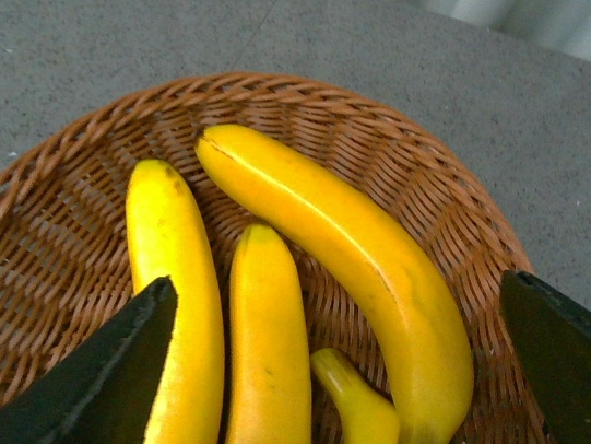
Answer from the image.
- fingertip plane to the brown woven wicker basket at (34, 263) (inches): 3.3
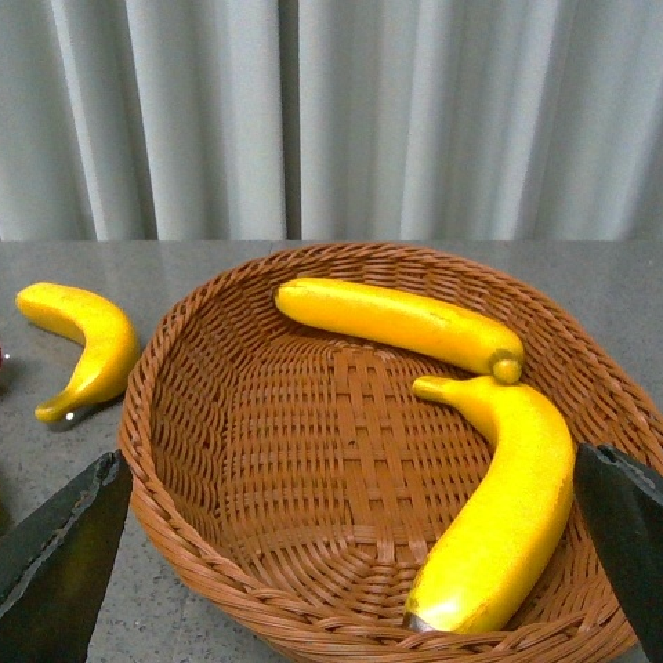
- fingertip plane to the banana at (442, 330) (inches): 9.5
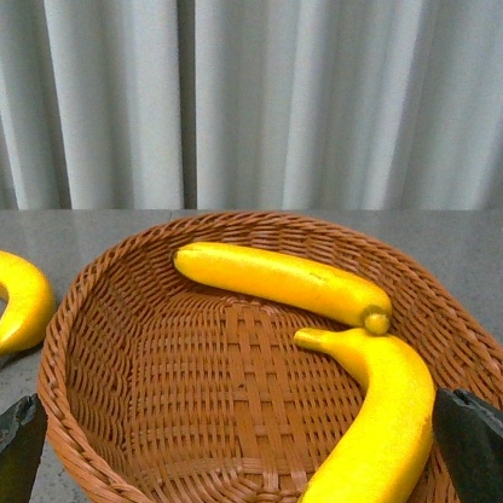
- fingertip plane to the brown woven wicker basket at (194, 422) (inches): 5.6
